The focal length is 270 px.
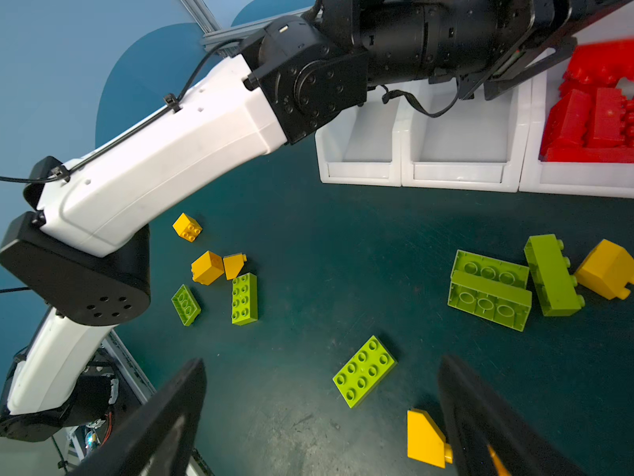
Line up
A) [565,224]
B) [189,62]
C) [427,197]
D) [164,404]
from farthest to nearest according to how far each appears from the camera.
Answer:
[189,62]
[427,197]
[565,224]
[164,404]

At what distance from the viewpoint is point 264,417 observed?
1.088 feet

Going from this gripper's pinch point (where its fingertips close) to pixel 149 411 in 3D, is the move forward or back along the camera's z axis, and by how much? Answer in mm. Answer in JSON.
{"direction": "back", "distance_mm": 25}

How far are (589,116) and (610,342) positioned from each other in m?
0.21

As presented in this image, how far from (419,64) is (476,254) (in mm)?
202

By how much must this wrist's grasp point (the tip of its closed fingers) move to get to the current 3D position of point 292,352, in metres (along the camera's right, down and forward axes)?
(-0.034, 0.089, 0.254)

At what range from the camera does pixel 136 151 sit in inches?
6.79

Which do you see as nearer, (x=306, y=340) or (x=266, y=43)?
(x=266, y=43)

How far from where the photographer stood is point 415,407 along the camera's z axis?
276mm

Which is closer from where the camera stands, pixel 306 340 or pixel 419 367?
pixel 419 367

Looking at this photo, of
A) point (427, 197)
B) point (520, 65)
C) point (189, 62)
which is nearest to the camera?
point (520, 65)

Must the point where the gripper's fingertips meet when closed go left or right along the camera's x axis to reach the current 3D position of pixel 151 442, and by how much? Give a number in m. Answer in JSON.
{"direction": "left", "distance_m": 0.044}

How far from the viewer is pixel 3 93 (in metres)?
0.46

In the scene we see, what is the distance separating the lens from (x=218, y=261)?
44.9cm

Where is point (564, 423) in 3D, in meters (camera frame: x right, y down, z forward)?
(0.202, 0.142, 0.230)

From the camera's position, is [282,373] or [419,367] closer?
[419,367]

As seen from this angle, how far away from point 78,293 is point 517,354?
0.38 metres

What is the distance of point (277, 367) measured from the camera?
0.35 metres

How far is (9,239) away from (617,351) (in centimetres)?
46.3

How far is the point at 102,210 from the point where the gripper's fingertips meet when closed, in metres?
0.18

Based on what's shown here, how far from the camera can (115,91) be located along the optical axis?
0.58 m

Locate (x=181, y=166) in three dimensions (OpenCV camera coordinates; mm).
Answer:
(-95, -47, 182)

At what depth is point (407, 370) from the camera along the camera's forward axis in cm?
29.0

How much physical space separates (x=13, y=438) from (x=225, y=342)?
25.7 centimetres

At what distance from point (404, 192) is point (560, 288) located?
0.623 feet

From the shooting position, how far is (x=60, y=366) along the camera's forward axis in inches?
11.16

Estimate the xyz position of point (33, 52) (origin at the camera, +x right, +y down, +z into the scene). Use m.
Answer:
(-0.540, -0.328, 0.476)
